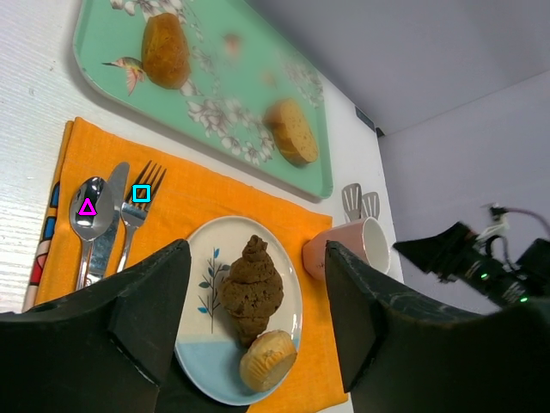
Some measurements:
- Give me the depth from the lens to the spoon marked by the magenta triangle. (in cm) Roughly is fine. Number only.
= 29
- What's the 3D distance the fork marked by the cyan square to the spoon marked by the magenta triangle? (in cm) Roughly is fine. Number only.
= 6
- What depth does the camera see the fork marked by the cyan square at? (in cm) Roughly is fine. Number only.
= 34
